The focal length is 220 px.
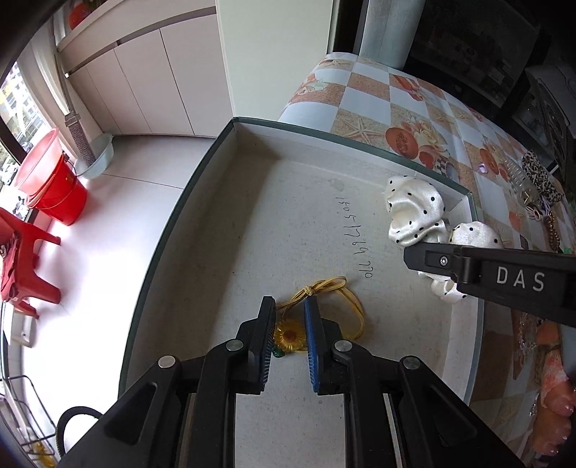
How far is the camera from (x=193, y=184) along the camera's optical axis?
5.03 inches

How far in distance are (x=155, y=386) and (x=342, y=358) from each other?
0.065 metres

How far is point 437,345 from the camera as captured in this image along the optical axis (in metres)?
0.126

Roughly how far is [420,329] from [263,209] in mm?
142

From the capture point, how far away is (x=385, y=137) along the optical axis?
8.02 inches

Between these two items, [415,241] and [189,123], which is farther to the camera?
[189,123]

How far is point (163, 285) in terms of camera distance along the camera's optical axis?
11.5 centimetres

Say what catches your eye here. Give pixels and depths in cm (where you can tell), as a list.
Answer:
- box (202, 202): 14.0 cm
- pale floor (94, 230)

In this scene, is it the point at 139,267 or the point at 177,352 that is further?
the point at 139,267

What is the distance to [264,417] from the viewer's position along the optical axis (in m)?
0.105

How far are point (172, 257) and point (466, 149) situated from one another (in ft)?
1.181

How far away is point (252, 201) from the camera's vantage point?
0.516 feet

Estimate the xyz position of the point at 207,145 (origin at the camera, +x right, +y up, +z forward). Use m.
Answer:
(-0.388, 0.469, 0.912)

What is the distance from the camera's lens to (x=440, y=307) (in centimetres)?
13.6

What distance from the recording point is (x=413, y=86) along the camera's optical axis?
10.75 inches

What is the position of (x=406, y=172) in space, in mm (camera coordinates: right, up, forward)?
(92, 58, 152)

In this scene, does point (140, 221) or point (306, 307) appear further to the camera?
point (140, 221)

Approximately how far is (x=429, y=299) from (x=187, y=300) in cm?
16.9
